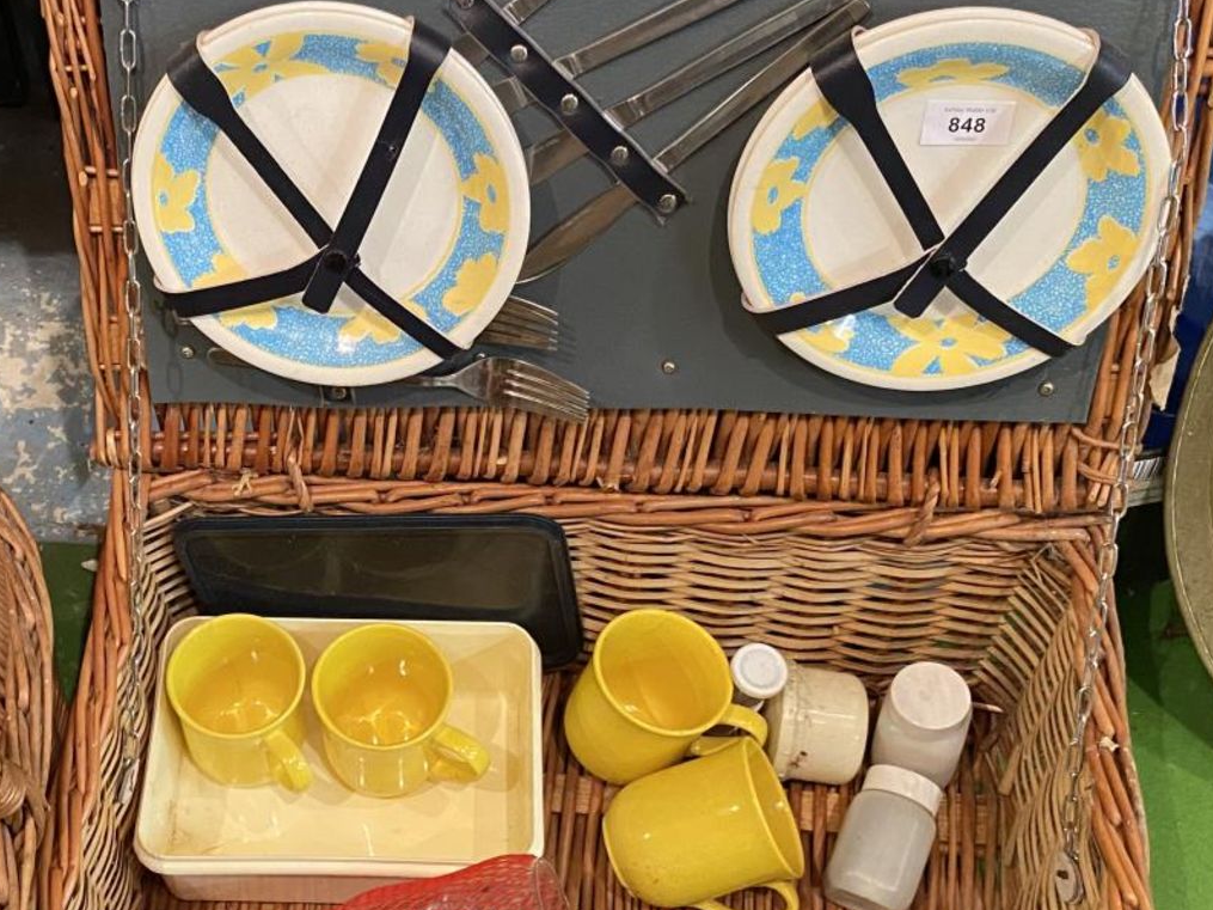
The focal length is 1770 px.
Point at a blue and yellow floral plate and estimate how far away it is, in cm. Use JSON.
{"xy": [953, 164], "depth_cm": 74.3}
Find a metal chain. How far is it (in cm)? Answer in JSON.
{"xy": [1132, 415], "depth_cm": 80.8}
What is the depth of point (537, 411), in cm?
84.9
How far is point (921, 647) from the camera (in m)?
0.911
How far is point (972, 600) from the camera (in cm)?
87.6
